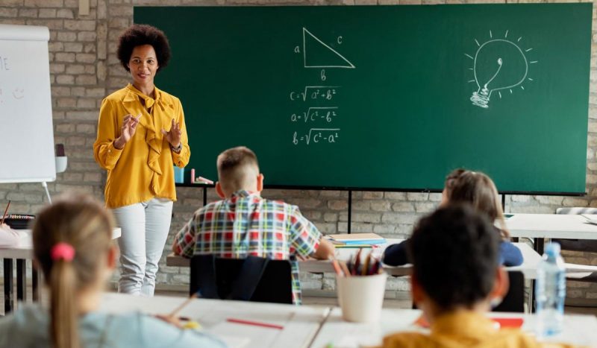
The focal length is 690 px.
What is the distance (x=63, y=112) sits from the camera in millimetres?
5738

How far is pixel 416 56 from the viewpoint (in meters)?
5.15

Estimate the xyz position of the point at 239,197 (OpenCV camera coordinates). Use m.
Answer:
(-0.22, 0.09, 2.57)

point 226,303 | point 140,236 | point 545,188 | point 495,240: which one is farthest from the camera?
point 545,188

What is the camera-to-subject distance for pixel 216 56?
531 cm

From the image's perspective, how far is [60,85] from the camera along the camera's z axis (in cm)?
572

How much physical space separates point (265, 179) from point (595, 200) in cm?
255

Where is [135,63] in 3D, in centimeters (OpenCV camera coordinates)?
(-93, -63, 392)

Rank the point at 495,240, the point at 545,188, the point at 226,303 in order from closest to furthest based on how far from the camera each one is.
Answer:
1. the point at 495,240
2. the point at 226,303
3. the point at 545,188

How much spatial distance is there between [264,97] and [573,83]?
2269 mm

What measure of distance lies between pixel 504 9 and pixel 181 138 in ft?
8.74

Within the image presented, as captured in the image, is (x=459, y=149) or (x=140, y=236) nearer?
(x=140, y=236)

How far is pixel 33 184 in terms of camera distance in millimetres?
5781

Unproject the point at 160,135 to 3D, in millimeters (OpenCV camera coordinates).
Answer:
(-779, -220, 3912)

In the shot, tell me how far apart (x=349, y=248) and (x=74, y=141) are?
338 cm

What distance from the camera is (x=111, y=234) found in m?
1.46

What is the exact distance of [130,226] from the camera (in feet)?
12.1

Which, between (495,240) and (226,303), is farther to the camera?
(226,303)

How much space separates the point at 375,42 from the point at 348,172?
0.99 meters

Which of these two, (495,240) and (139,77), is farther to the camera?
(139,77)

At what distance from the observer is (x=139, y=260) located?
146 inches

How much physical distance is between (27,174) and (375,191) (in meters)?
2.55

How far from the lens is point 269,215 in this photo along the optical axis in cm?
253
